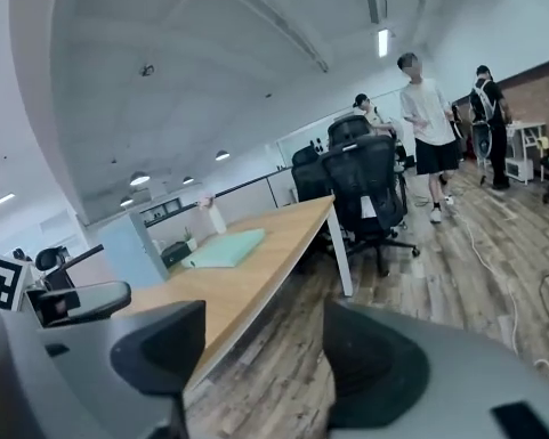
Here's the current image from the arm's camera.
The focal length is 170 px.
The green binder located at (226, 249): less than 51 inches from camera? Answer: yes
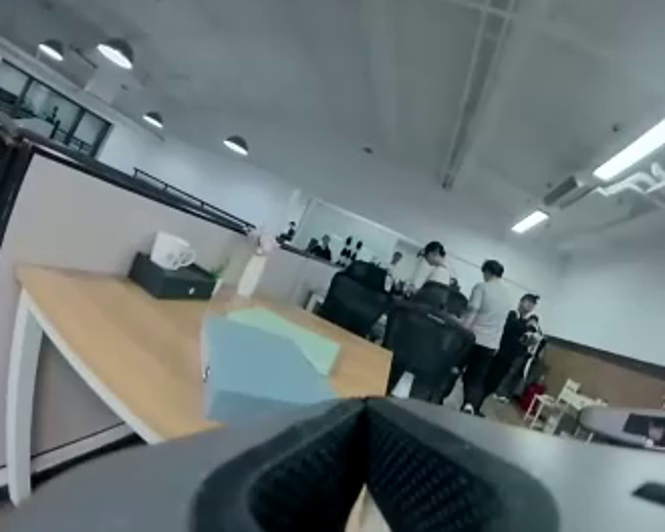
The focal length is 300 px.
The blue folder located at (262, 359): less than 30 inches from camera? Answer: yes
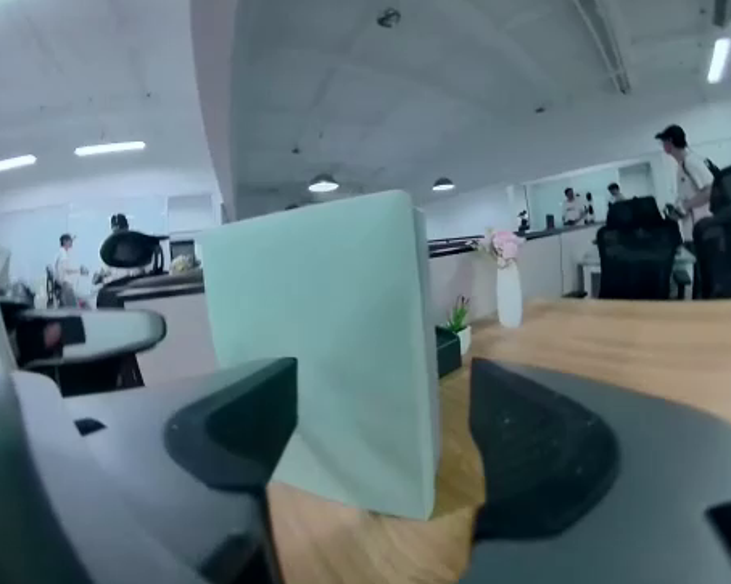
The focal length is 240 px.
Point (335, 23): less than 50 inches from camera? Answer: no
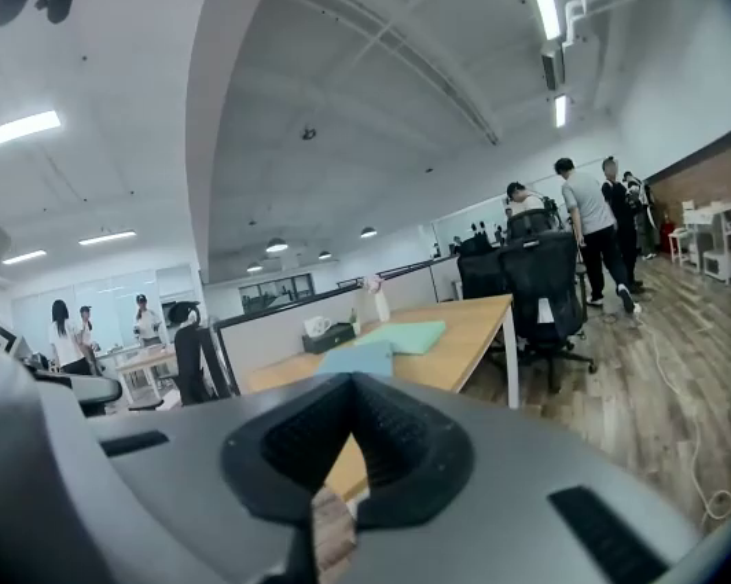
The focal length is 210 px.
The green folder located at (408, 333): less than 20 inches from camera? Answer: no
